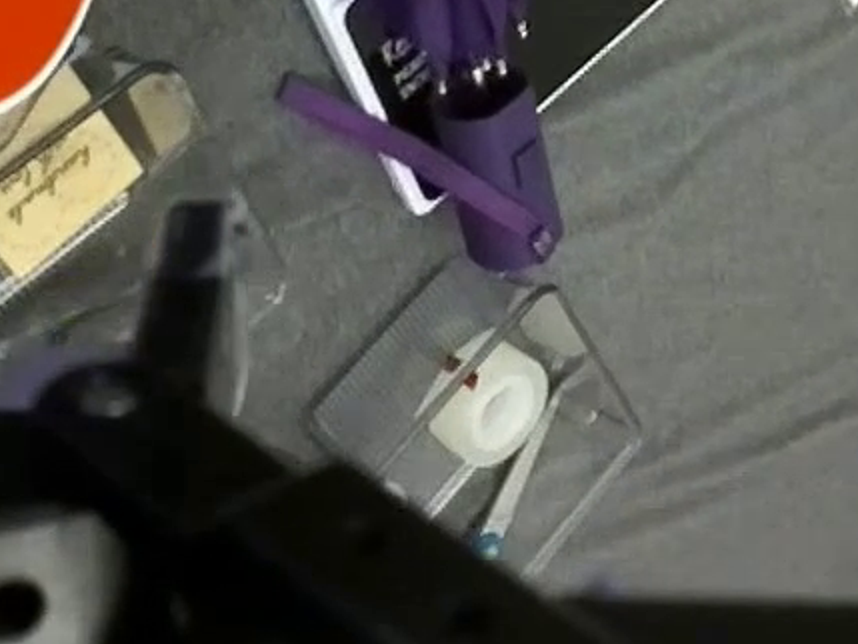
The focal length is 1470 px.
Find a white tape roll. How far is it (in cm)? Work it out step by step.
Location: (487, 419)
Endpoints: (456, 454), (538, 362)
Span in pixels = √((538 − 456)² + (454 − 362)²) = 123 px
Actual span ≈ 5.2 cm
Depth = focal length × actual span ÷ span in pixels = 1470 × 5.2 ÷ 123 = 62.1 cm
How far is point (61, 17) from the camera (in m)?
0.363
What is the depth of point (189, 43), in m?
0.493
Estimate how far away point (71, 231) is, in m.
0.473
